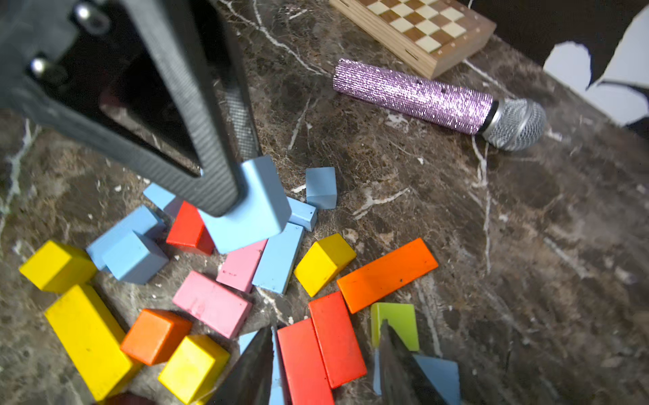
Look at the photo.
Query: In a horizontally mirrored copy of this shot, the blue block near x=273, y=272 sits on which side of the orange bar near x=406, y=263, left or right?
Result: Right.
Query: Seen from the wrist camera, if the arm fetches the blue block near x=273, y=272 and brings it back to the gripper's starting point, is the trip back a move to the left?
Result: No.
